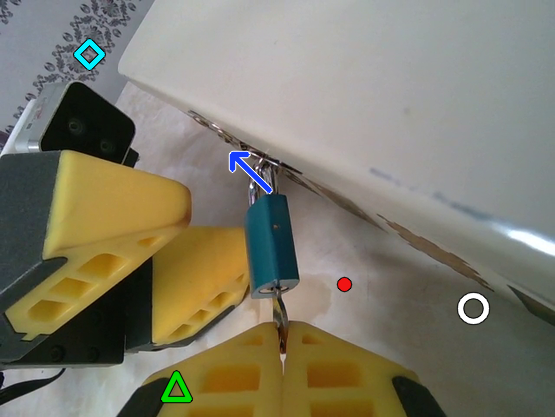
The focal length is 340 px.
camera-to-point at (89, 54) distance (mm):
587
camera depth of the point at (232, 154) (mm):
225
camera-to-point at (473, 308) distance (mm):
97
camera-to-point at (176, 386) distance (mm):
62
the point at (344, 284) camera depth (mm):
129
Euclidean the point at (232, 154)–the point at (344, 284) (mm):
129
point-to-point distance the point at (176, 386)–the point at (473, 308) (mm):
83
